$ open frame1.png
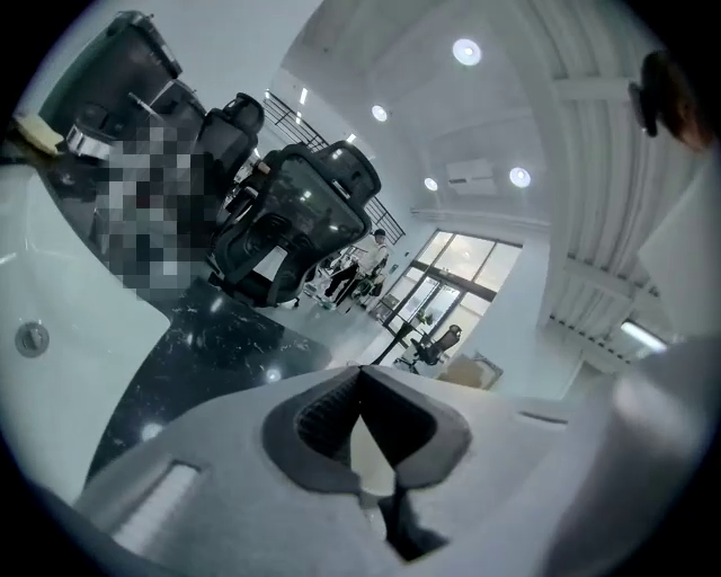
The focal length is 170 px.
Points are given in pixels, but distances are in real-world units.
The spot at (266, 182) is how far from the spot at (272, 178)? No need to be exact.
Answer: 3 cm.
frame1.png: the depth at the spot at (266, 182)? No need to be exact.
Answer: 56 cm.
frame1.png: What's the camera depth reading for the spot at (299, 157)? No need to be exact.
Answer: 52 cm.
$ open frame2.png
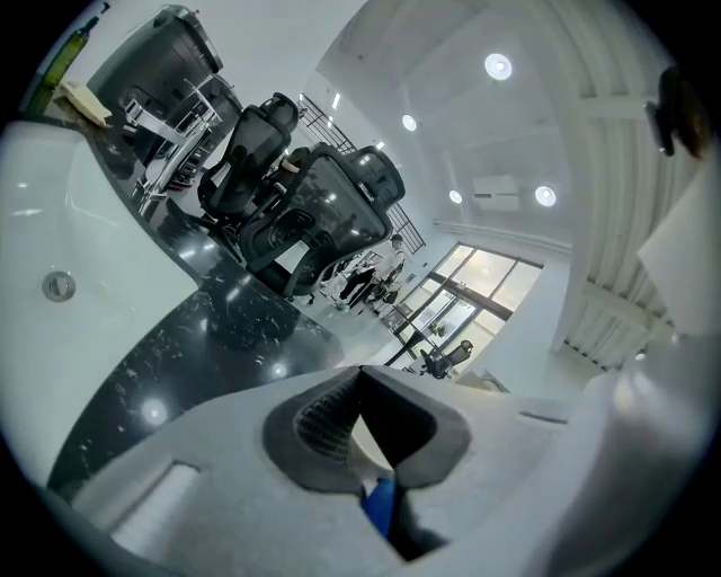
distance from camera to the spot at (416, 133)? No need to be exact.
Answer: 401 cm.
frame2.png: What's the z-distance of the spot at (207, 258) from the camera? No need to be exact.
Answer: 21 cm.
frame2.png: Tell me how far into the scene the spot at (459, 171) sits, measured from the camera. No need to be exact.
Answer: 414 cm.
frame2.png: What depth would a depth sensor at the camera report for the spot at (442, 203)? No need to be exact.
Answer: 551 cm.
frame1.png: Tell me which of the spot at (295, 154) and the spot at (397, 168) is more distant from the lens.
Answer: The spot at (397, 168).
